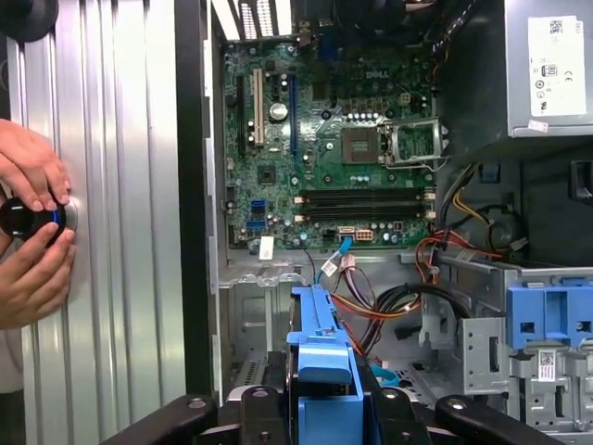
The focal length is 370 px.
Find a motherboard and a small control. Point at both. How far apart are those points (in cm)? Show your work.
Motherboard: at (332, 132), depth ~ 42.9 cm
Small control: at (21, 222), depth ~ 40.4 cm
Gap in the image plane ~ 36.4 cm
Depth gap = 42.9 - 40.4 = 2.5 cm
Straight-line distance = sqrt(gap in the image plane**2 + depth gap**2) = sqrt(36.4**2 + 2.5**2) = 36.5 cm
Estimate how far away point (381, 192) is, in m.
0.425
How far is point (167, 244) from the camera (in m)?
0.455
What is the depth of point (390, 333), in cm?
44.7
